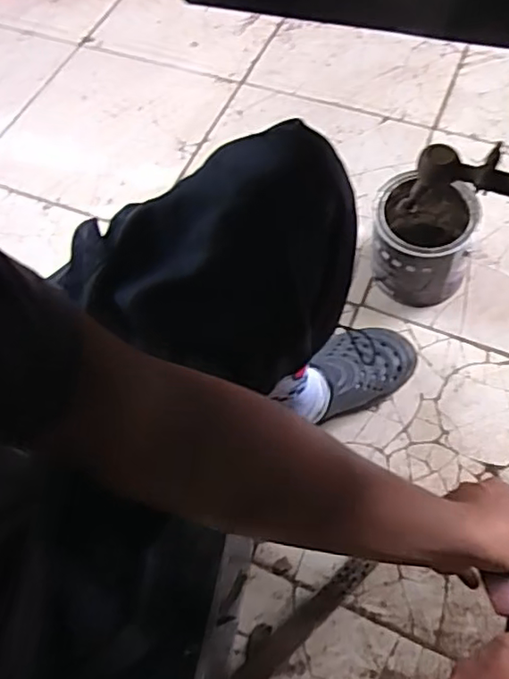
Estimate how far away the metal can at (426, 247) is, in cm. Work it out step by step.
Opposite edges: (413, 173), (413, 308)
Physical size ≈ 21.1 cm
Size in the image = 308 − 173 = 135 px
Focal length ≈ 600 px
Depth = focal length × physical size / size in the image = 600 × 21.1 / 135 = 93.8 cm
